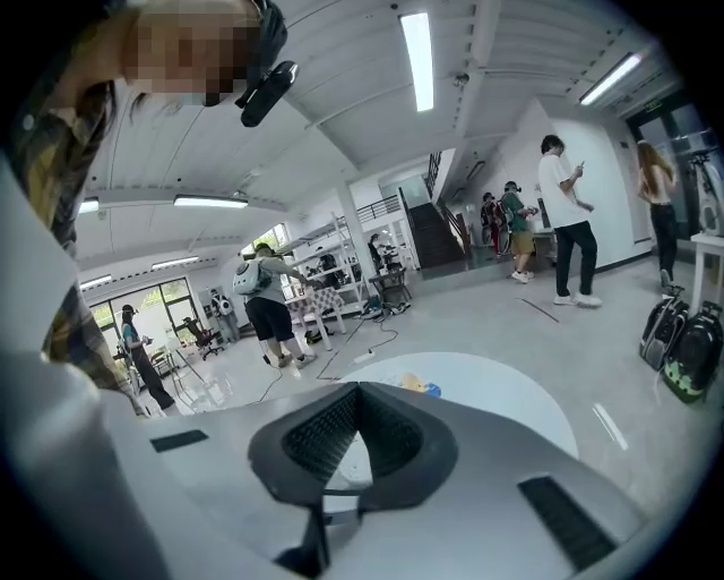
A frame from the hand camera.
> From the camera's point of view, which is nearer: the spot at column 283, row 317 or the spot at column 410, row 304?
the spot at column 283, row 317
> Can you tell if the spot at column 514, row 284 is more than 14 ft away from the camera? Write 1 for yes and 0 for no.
0
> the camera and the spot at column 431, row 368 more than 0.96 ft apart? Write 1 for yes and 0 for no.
1
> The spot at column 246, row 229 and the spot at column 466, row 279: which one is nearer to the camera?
the spot at column 466, row 279
